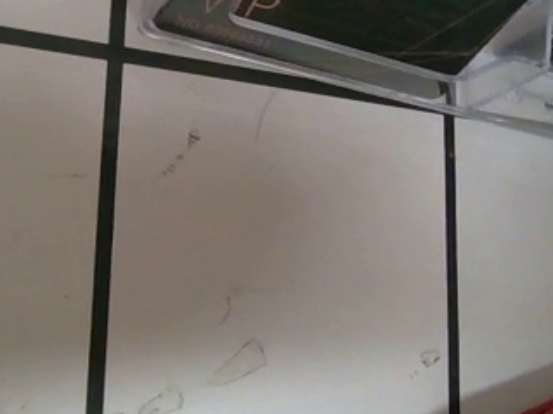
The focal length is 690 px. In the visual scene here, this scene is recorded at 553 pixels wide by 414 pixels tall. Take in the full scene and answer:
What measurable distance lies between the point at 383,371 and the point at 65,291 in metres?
0.09

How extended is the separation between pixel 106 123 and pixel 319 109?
5.8 centimetres

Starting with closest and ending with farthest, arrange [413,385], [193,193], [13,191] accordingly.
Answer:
[13,191] < [193,193] < [413,385]

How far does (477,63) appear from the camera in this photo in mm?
203

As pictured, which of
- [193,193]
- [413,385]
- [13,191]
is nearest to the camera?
[13,191]

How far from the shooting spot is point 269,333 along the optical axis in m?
0.17

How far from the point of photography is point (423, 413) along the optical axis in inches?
7.45

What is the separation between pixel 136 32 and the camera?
0.519 feet

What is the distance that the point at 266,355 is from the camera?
16.8 cm

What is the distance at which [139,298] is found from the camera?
153mm

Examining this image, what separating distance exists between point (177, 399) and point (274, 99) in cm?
7.7

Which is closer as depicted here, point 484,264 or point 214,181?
point 214,181

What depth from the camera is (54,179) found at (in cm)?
14.6

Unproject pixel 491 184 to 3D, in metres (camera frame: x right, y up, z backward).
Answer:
(0.063, 0.007, -0.209)

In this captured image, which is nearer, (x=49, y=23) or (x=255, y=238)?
(x=49, y=23)

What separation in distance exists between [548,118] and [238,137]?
109 millimetres

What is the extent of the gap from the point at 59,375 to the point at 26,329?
0.039 ft

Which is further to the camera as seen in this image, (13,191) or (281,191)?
(281,191)

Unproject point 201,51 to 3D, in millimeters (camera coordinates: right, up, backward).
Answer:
(-18, 38, -166)

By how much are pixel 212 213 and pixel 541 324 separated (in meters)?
0.11

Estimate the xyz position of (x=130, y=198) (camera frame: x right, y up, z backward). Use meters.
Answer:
(-0.033, 0.002, -0.154)

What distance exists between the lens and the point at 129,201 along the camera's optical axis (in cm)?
15.4

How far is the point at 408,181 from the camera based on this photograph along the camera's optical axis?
7.62 inches
